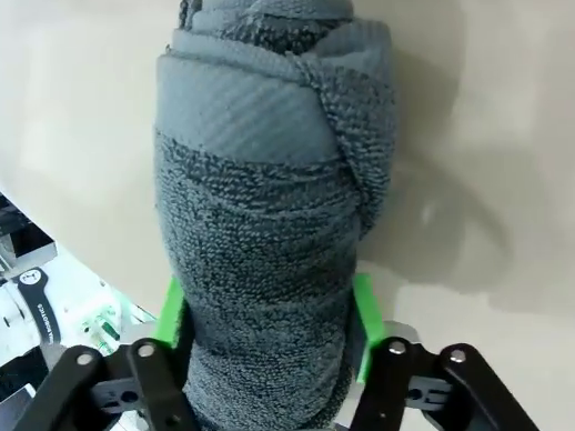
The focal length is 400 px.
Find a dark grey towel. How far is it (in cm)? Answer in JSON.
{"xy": [263, 239], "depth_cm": 10.1}
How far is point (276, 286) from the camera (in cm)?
10.6
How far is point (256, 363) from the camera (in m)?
0.116
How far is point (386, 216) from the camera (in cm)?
15.6
